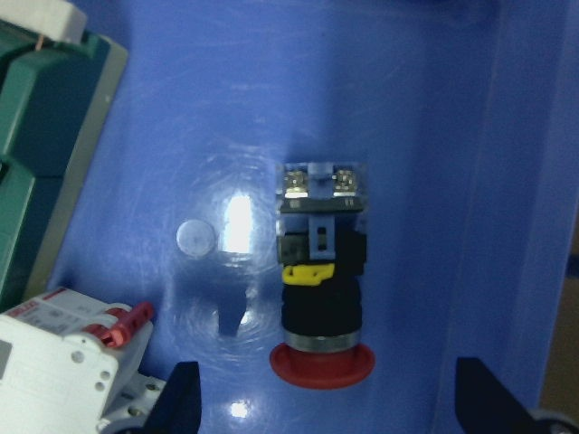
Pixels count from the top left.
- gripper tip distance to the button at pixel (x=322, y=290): 39 millimeters
